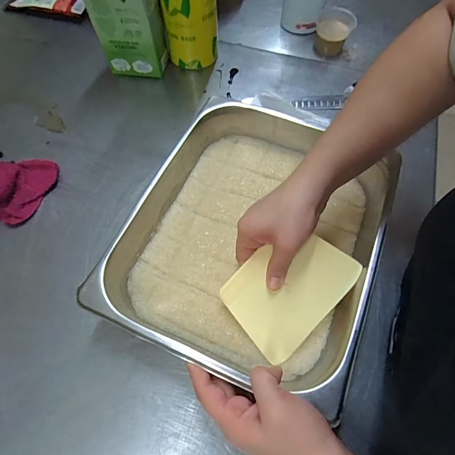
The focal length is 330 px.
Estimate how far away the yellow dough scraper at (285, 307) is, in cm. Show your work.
Endpoints: (355, 259), (265, 359)
True size: about 14.0 cm
Apparent size = sqrt((355 - 265)^2 + (359 - 259)^2) = 135 px
Depth = focal length * true size / apparent size = 330 * 14.0 / 135 = 34.2 cm
